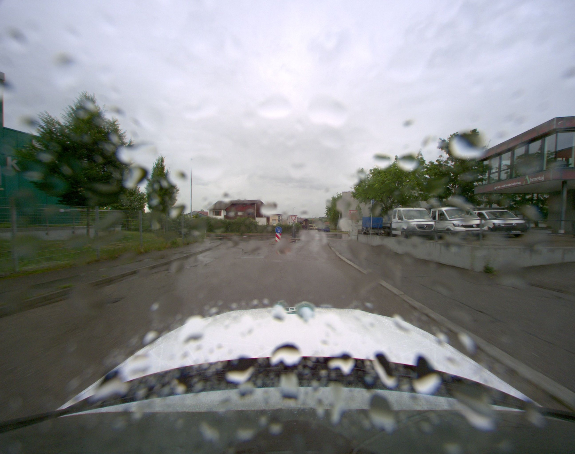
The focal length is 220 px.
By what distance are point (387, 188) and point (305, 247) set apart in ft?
34.1

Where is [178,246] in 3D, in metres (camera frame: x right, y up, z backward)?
(-7.58, -1.38, -14.40)

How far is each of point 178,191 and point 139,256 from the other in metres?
9.01

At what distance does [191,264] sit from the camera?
878 cm

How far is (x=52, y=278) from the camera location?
5868 mm

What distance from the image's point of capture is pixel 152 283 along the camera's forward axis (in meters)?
5.88

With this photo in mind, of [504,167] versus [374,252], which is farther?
[504,167]

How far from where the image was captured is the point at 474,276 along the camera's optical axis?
19.4ft

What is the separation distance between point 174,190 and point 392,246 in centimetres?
1706

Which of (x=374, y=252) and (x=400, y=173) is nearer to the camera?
(x=374, y=252)

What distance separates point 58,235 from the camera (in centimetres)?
1197

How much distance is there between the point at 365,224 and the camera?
18949 millimetres

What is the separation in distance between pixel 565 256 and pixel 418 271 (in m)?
4.26

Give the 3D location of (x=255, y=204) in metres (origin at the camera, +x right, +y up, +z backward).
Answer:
(-9.77, 5.58, -57.76)

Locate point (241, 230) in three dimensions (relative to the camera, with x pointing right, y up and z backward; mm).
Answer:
(-11410, -1008, -48718)

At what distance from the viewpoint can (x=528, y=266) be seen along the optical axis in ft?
20.7

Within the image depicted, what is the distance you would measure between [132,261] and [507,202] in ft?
105

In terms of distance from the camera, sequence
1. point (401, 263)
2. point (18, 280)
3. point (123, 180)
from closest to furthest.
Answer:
point (18, 280), point (401, 263), point (123, 180)

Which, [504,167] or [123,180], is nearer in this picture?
[123,180]

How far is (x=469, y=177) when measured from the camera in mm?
24207

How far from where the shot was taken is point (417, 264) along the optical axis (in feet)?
26.0

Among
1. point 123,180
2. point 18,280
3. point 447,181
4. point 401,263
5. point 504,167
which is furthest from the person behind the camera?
point 447,181

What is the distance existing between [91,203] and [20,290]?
815cm
